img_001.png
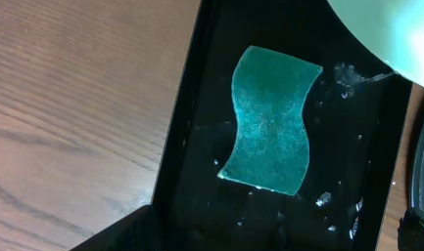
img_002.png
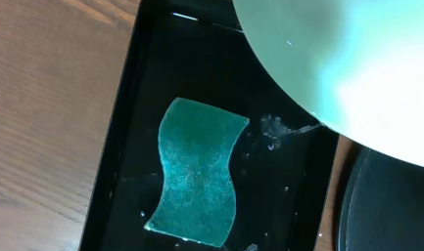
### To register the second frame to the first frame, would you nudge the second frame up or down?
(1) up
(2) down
(1) up

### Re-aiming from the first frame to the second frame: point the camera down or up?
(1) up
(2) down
(1) up

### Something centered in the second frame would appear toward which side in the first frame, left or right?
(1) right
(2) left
(1) right

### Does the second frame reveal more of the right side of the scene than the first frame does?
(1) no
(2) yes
(2) yes

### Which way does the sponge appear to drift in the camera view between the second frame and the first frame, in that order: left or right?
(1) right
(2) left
(1) right

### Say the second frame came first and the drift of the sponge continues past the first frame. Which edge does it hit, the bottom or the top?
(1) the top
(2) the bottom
(1) the top

